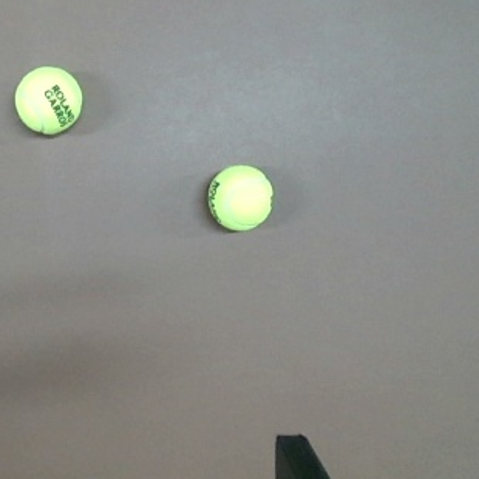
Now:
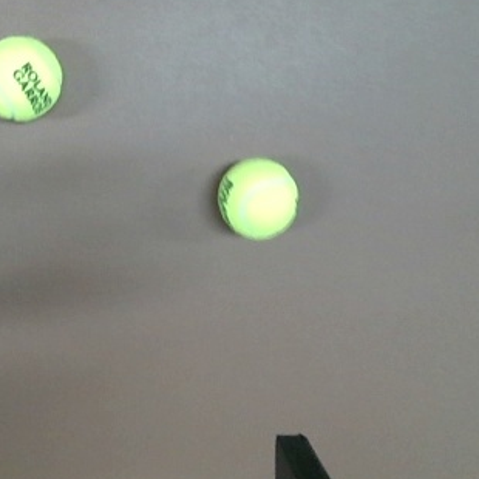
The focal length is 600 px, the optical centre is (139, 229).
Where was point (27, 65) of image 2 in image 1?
[55, 86]
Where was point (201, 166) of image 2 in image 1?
[194, 173]
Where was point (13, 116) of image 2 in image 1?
[42, 129]
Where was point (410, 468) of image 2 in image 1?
[381, 446]
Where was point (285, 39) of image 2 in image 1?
[261, 72]
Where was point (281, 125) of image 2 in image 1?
[260, 141]
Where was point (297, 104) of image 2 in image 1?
[272, 124]
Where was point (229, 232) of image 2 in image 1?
[216, 226]
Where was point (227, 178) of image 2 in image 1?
[215, 180]
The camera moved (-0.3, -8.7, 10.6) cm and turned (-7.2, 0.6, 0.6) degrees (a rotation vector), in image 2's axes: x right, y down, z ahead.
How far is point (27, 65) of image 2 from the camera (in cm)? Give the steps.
In image 1: (55, 86)
Lens distortion: small
Corrected for the turn = (55, 86) rotated by (7.2, -0.6, -0.6) degrees = (43, 4)
Parallax in y = 4 - 65 = -61 px
Pixels from centre = 4 - 229 = -225 px
Depth = (focal length * move down - pixels from centre * move ahead) / parallax = (600 * (-8.7) - (-225) * 10.6) / (-61) = (-5220 - (-2385)) / (-61) = -2835 / (-61) = 46.5 cm
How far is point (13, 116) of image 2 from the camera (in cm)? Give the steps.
In image 1: (42, 129)
Lens distortion: small
Corrected for the turn = (42, 129) rotated by (7.2, -0.6, -0.6) degrees = (31, 50)
Parallax in y = 50 - 116 = -66 px
Pixels from centre = 50 - 229 = -179 px
Depth = (focal length * move down - pixels from centre * move ahead) / parallax = (600 * (-8.7) - (-179) * 10.6) / (-66) = (-5220 - (-1897.4)) / (-66) = -3322.6 / (-66) = 50.3 cm
